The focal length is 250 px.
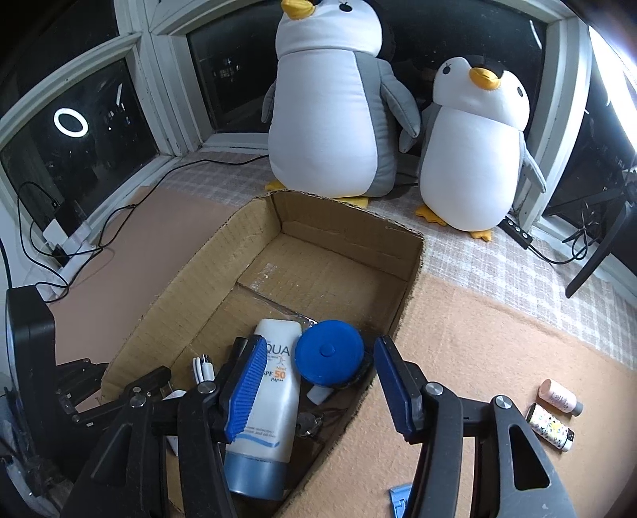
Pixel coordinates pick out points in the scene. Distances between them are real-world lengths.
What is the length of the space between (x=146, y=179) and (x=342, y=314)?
56.0 centimetres

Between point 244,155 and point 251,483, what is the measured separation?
1.653 ft

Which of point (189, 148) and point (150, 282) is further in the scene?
point (189, 148)

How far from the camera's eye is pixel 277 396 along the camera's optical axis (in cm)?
15.2

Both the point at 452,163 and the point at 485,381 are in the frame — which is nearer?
the point at 485,381

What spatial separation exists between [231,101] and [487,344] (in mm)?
608

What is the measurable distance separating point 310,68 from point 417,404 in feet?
0.93

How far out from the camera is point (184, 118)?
42.3 centimetres

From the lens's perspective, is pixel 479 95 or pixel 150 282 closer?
pixel 479 95

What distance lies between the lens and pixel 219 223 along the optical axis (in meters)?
0.31

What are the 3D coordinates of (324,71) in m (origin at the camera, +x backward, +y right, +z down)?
(-0.184, 0.005, -0.207)

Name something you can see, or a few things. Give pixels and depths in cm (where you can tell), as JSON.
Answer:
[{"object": "white sunscreen tube", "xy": [271, 395], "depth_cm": 15.2}, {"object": "pink bottle", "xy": [559, 399]}, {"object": "round blue tape measure", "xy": [329, 353], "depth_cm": 16.7}, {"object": "patterned lighter", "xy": [552, 432]}, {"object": "black stand", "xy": [597, 255]}, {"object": "cardboard box", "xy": [191, 287], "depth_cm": 19.7}]

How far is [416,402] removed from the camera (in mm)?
70

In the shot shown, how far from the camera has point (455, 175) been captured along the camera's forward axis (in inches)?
8.27

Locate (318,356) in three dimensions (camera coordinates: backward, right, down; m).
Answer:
(-0.169, 0.000, 0.057)

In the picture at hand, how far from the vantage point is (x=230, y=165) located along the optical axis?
1.378 ft

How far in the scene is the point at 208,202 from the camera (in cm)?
34.8

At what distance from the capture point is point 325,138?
0.23 meters
